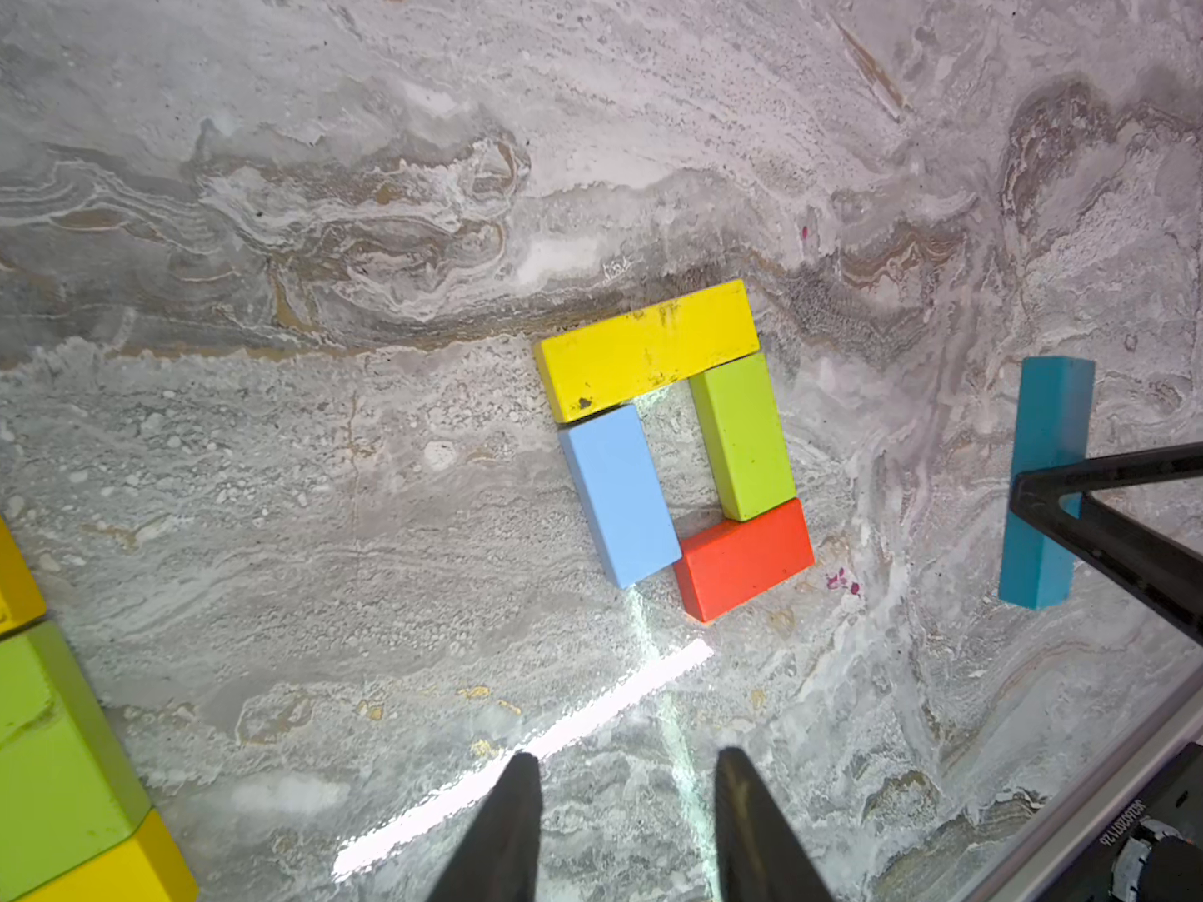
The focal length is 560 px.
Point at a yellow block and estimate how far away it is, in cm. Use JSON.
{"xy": [605, 364], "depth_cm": 20.7}
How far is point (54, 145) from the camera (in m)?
0.157
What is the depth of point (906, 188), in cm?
28.1
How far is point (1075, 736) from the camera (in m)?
0.349
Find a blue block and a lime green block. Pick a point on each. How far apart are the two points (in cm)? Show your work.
Blue block: at (605, 443), depth ≈ 20.8 cm
Lime green block: at (732, 395), depth ≈ 22.8 cm
Offset across the image ≈ 5.4 cm
Depth offset = 22.8 - 20.8 = 2.0 cm
Distance = √(offset across the image² + depth offset²) = √(5.4² + 2.0²) = 5.8 cm
